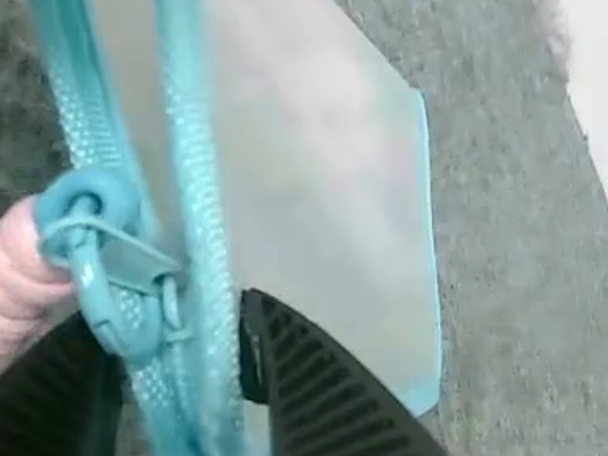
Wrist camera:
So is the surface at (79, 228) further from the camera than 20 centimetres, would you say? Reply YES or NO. NO
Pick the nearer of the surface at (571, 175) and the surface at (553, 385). the surface at (553, 385)
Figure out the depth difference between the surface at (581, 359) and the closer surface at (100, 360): 29.2 centimetres
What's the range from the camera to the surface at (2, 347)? 12.4 centimetres
